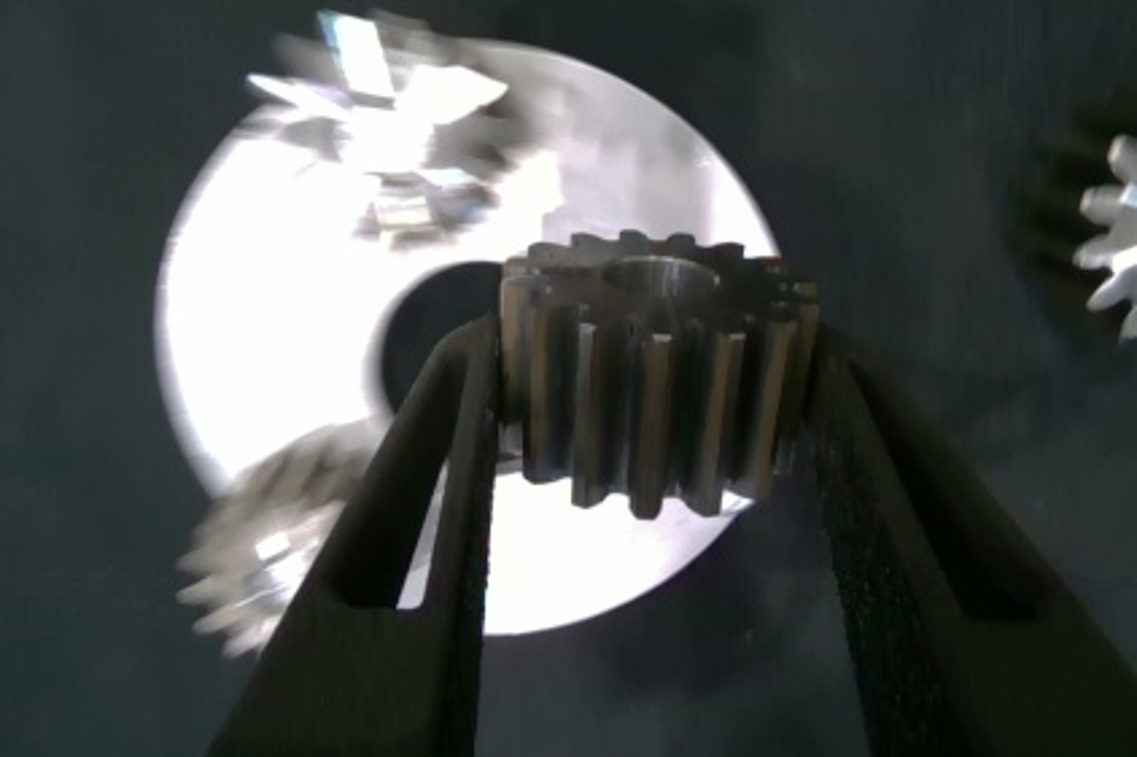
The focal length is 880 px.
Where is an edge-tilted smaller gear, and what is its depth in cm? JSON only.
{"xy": [658, 332], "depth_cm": 10.4}
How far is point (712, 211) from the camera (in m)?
0.181
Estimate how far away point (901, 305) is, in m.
0.199
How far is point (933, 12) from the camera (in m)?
0.178
